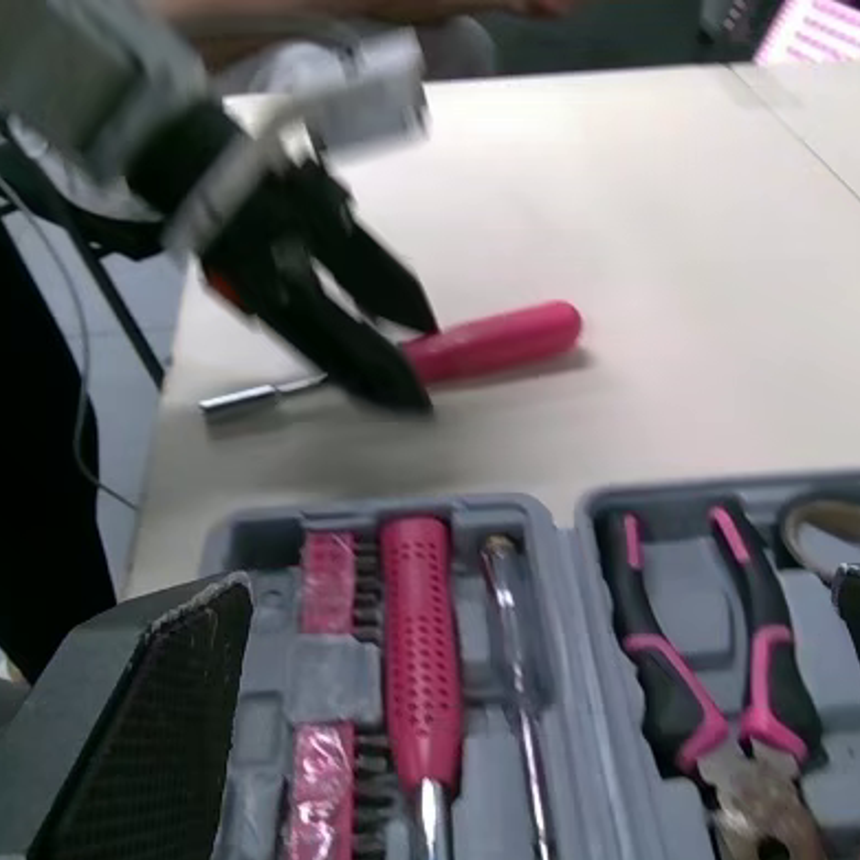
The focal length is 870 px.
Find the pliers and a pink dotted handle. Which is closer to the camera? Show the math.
Pliers: pixel (748, 770), depth ~ 23.2 cm
Pink dotted handle: pixel (421, 643), depth ~ 26.3 cm
Comparison: 23.2 < 26.3
Closer: pliers
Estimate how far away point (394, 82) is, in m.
0.291
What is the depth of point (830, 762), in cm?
23.8
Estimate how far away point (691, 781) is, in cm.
23.5
